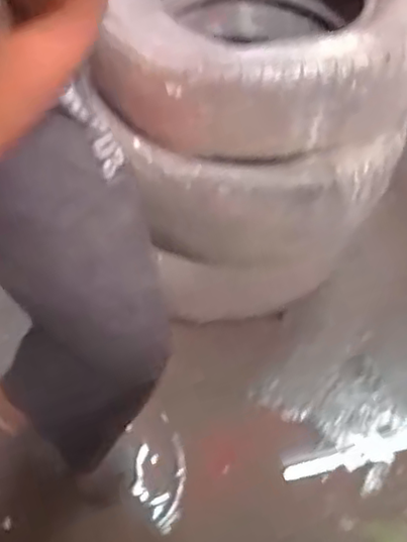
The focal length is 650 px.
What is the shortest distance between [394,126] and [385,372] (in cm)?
43.2

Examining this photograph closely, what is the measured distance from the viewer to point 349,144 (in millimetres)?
914

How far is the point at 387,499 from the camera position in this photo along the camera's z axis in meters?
1.01

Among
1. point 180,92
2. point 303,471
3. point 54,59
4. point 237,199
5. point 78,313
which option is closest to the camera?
point 54,59

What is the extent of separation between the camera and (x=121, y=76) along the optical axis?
0.85 metres

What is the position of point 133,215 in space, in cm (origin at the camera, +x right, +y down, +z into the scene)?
(-6.7, -5.3, 61.5)

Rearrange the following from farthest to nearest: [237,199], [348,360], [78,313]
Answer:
[348,360] → [237,199] → [78,313]

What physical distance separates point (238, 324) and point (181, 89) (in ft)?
1.62

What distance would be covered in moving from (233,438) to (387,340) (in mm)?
358

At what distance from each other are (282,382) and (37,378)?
41.9 cm

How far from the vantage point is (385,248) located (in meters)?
1.30

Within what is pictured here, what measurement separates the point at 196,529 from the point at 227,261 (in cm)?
38.7

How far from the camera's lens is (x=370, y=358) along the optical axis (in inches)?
45.46

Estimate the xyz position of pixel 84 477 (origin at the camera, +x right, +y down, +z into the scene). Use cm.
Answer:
(-17.3, 29.9, 95.0)

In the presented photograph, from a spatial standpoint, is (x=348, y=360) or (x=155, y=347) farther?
(x=348, y=360)

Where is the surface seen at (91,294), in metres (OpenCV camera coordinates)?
(-0.107, 0.022, 0.616)

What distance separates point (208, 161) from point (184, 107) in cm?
8.7

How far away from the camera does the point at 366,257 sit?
4.222ft

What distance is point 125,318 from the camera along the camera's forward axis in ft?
2.06

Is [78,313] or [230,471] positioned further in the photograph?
[230,471]

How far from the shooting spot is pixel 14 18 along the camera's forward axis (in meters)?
0.44

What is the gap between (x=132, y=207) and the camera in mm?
618

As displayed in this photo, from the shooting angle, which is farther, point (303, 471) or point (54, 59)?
point (303, 471)
